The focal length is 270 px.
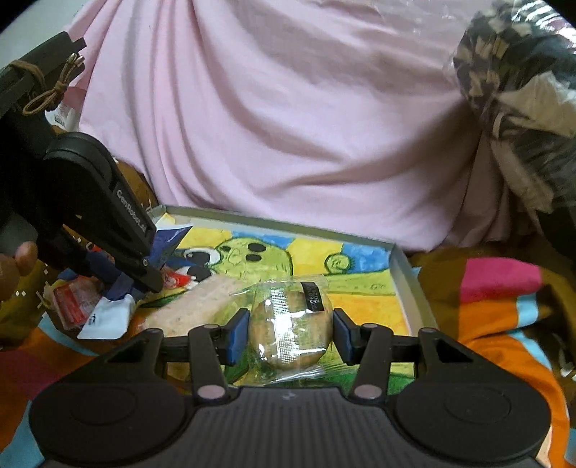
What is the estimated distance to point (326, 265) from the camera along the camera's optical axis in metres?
0.33

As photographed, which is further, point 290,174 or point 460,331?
point 290,174

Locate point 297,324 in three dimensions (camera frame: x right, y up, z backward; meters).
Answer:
(0.004, -0.037, -0.130)

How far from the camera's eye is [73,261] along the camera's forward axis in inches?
5.93

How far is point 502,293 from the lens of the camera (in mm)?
196

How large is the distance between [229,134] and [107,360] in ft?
1.28

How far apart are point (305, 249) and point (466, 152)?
35.1cm

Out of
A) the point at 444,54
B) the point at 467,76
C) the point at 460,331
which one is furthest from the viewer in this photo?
the point at 444,54

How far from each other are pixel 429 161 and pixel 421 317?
286 mm

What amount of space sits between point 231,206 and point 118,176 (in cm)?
28.2

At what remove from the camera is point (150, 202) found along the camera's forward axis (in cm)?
35.9

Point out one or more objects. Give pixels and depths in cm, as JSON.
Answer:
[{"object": "round bun", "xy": [291, 325], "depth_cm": 13.0}]

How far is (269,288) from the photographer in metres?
0.15

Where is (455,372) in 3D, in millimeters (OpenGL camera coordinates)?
(45, -33, -56)

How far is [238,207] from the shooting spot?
382 mm

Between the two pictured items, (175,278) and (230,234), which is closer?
(175,278)

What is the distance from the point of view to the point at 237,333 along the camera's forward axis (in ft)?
0.35

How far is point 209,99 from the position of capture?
15.04 inches
